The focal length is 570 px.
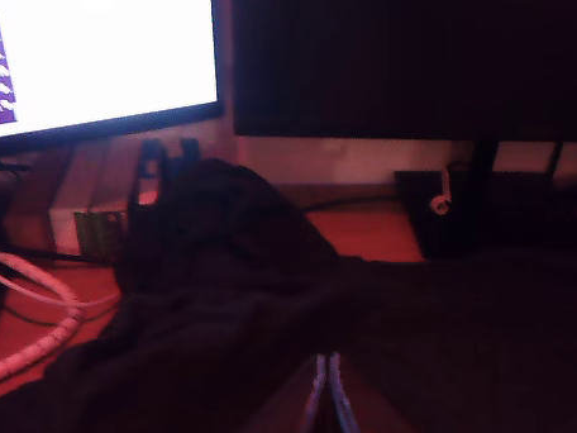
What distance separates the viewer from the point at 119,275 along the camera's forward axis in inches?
18.68

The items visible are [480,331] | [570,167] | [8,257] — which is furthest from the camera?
[570,167]

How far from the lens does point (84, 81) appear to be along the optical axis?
0.421 metres

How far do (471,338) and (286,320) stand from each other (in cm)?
14.4

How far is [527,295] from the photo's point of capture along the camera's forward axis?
469 mm

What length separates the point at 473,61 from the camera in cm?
48.8

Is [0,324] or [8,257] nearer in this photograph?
[0,324]

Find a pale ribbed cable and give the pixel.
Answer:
(27, 357)

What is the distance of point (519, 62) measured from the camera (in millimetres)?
490

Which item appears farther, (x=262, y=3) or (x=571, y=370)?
(x=262, y=3)

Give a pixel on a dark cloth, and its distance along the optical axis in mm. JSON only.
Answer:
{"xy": [502, 369], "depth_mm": 409}

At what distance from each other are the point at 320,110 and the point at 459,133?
0.131 metres

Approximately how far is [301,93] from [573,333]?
295 millimetres

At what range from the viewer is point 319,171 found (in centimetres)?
66.9

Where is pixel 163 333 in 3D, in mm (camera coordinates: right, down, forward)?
(-82, 78, 377)

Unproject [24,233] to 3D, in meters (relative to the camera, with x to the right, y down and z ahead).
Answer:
(-0.225, 0.015, 0.496)

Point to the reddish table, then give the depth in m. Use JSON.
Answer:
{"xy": [352, 231], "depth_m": 0.584}

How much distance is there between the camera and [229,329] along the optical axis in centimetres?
39.1

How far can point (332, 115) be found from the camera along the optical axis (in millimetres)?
512

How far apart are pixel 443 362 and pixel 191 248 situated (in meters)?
0.224
